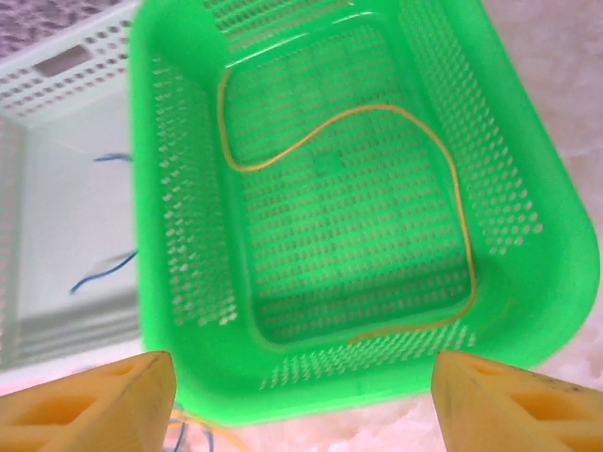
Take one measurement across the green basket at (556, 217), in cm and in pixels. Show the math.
Real size: about 27.0 cm
Edges: (136, 215), (577, 193)
Size in the image = sqrt((577 - 136)^2 + (215 - 193)^2) = 442 px
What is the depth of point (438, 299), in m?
0.28
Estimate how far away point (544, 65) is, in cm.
31.6
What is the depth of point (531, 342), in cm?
17.8
